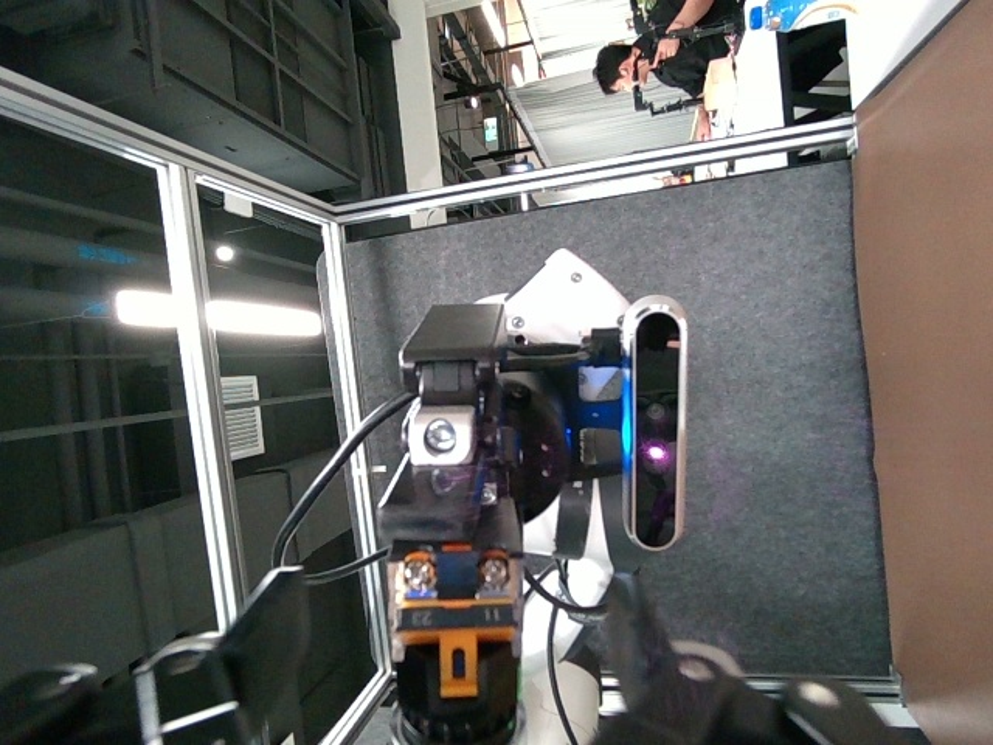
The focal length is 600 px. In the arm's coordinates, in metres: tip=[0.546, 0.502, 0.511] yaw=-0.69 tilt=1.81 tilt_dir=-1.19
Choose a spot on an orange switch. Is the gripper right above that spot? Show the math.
Orange switch: at (458, 606)
Spot straight below the gripper: right of the picture
Error right in the picture ≈ -0.020 m
Error up in the picture ≈ 0.003 m
Picture right, in the arm's axes = (cos(yaw), sin(yaw)) = (cos(-0.69), sin(-0.69)) = (0.771, -0.637)
Picture up, in the arm's axes = (-sin(yaw), cos(yaw)) = (0.637, 0.771)
Move = error right * picture right + error up * picture up = -0.020 * (0.771, -0.637) + 0.003 * (0.637, 0.771) = (-0.014, 0.015) m
Goal = tip + move = (0.546, 0.502) + (-0.014, 0.015) = (0.532, 0.517) m
Distance to move = sqrt((-0.014)^2 + 0.015^2) = 0.021 m
Lined up (within 0.02 m)? 0.021 >= 0.02, so no
